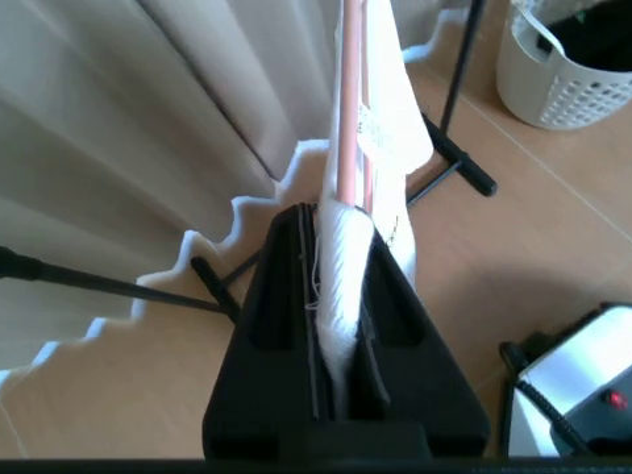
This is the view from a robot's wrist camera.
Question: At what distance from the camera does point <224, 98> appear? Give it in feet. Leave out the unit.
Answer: 2.7

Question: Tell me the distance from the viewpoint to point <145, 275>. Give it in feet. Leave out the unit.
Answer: 4.1

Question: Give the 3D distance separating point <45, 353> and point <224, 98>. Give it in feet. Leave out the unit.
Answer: 3.5

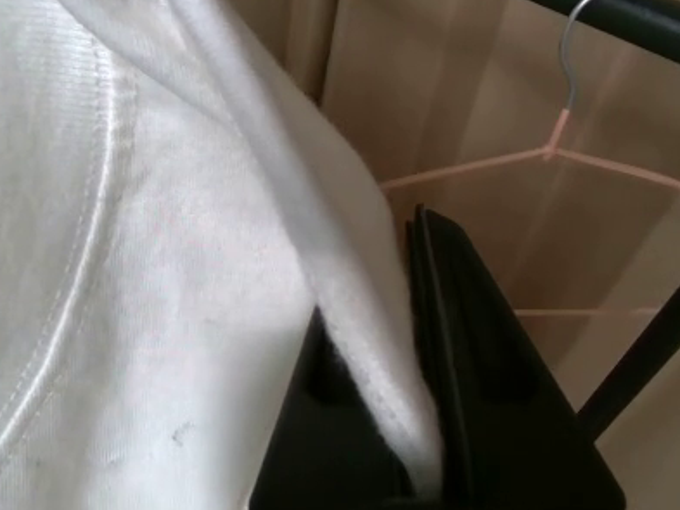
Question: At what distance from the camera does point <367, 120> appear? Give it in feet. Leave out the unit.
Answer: 2.1

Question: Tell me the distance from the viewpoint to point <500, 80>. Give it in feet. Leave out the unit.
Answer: 1.7

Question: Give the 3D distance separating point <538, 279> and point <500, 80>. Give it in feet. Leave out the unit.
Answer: 0.7

